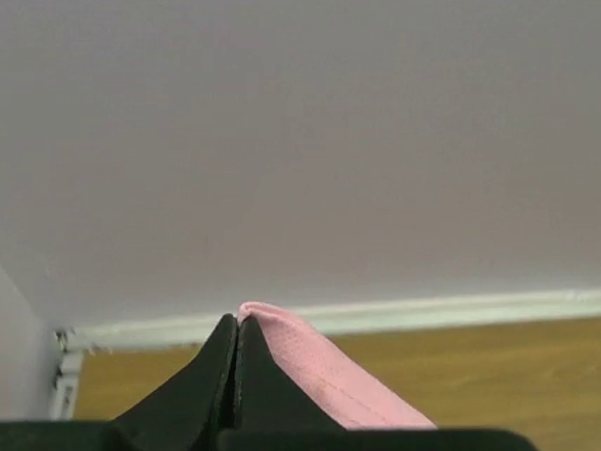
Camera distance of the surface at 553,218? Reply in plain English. Relative to the camera, the surface at 553,218 sits at a depth of 22.1 in.
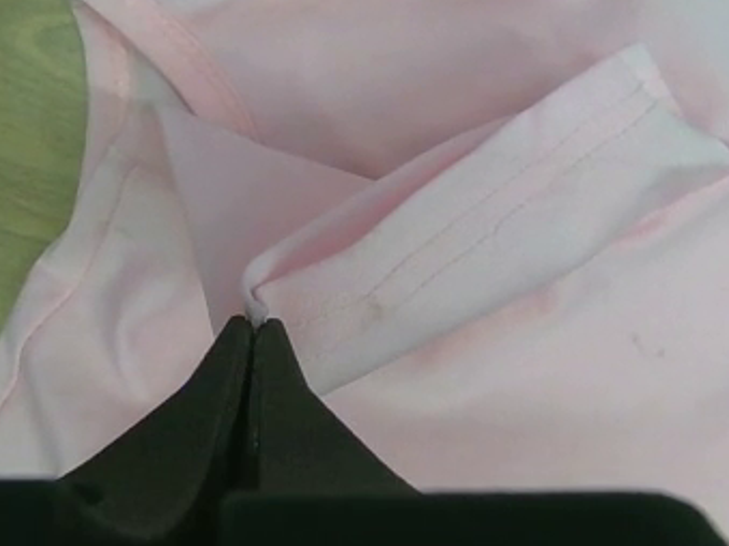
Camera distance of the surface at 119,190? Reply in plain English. Relative to the camera, the surface at 119,190 sits at a depth of 9.8 in.
